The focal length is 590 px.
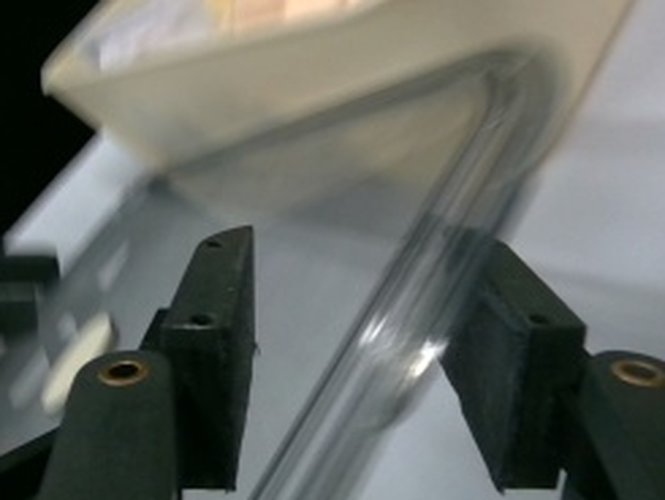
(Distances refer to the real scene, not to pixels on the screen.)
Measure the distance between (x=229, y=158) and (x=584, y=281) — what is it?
0.17m

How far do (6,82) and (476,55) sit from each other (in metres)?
0.88

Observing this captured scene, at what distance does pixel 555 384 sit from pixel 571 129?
12.9 centimetres

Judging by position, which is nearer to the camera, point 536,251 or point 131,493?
point 131,493

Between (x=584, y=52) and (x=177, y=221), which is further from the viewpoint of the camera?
(x=177, y=221)

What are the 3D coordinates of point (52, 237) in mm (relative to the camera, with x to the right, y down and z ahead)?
(-191, -8, 392)

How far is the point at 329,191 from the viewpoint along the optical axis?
0.23 m

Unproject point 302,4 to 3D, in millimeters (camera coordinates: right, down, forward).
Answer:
(-12, -99, 235)

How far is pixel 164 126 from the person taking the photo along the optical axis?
0.917 ft

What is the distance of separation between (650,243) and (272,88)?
119 millimetres

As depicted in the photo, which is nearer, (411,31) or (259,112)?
(411,31)

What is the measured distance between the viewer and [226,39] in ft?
0.59

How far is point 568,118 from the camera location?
18.6 centimetres

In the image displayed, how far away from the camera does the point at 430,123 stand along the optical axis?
6.89 inches

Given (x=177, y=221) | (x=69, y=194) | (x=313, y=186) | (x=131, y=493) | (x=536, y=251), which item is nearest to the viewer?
(x=131, y=493)

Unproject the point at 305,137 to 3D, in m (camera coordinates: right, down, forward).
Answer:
(-0.010, -0.041, 0.214)

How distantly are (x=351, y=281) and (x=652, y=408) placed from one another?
0.447 feet

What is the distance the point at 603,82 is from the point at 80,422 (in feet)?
0.60

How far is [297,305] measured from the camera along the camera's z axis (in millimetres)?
205

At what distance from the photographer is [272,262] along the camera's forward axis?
0.751 feet

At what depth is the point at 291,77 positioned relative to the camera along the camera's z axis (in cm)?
18.1

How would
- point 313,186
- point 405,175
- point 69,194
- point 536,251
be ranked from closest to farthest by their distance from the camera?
point 536,251, point 405,175, point 313,186, point 69,194

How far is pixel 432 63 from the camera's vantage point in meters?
0.15
